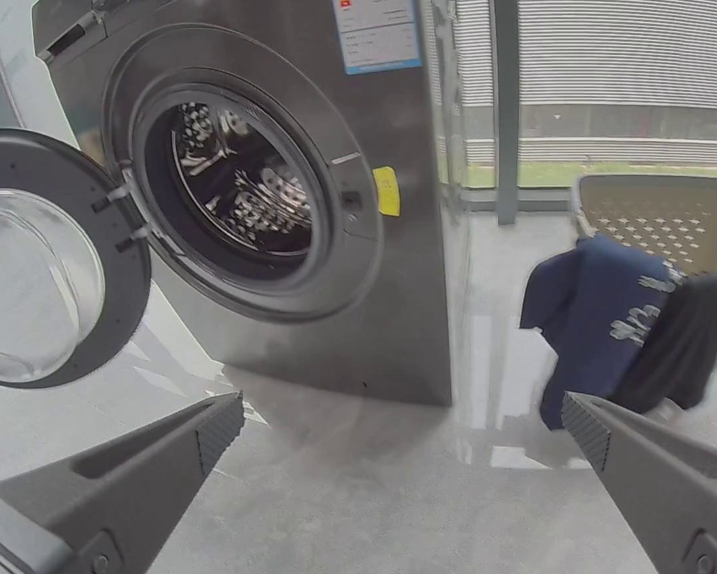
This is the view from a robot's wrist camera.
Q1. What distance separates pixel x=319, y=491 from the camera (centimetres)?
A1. 59.5 centimeters

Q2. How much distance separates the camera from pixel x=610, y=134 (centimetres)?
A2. 84.4 centimeters

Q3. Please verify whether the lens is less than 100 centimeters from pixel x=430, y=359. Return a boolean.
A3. true

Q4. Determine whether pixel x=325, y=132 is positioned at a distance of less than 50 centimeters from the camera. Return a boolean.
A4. true

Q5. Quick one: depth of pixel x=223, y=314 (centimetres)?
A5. 65.2 centimeters

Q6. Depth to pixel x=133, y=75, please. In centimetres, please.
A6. 34.2 centimeters

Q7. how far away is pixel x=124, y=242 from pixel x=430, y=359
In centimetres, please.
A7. 52.7 centimeters

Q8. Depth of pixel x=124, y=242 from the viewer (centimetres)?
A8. 50.8 centimeters

